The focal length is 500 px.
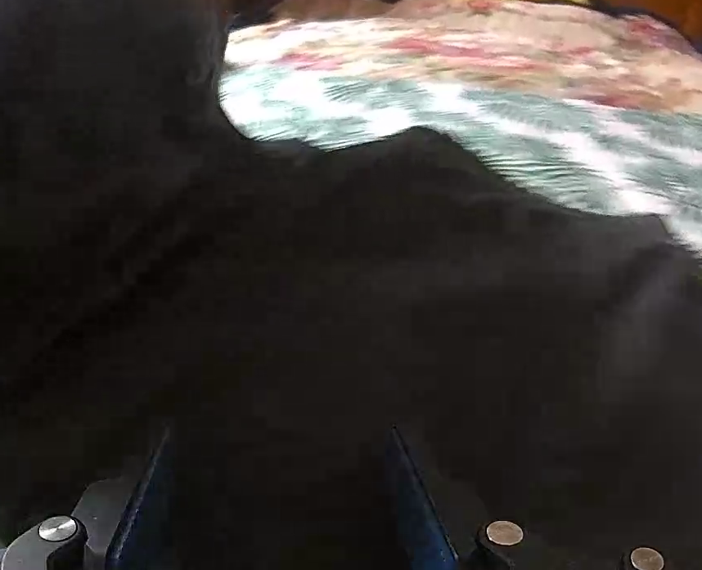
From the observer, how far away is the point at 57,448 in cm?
12.4

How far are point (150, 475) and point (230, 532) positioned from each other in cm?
4.3

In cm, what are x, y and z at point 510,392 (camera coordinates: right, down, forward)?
(5.3, 3.4, 15.7)

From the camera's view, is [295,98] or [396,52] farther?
[396,52]

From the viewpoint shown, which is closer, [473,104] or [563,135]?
[563,135]

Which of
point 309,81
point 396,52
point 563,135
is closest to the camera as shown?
point 563,135

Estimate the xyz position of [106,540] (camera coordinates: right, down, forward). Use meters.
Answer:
(-0.037, 0.041, 0.065)

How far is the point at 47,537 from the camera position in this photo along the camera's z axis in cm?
6.1

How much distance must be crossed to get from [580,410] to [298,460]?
3.68 inches

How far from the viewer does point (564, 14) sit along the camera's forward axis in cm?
126.1

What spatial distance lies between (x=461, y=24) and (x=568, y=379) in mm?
1395

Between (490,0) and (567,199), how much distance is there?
1.36 metres

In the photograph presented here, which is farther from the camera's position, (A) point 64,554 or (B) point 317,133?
(B) point 317,133

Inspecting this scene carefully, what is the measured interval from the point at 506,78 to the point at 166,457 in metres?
0.79

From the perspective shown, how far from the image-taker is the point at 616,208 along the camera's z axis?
0.35m

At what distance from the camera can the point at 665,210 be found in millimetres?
351

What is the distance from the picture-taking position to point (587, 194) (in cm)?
37.4

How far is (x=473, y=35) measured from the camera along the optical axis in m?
1.17

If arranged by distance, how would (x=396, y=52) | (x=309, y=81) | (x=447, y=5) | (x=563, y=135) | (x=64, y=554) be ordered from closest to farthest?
(x=64, y=554) < (x=563, y=135) < (x=309, y=81) < (x=396, y=52) < (x=447, y=5)

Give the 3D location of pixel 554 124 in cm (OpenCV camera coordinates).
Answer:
(23.5, -18.0, 52.0)

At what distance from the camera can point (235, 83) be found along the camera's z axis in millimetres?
697

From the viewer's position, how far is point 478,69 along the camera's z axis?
76.6 cm

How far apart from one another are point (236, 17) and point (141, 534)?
59.59 inches
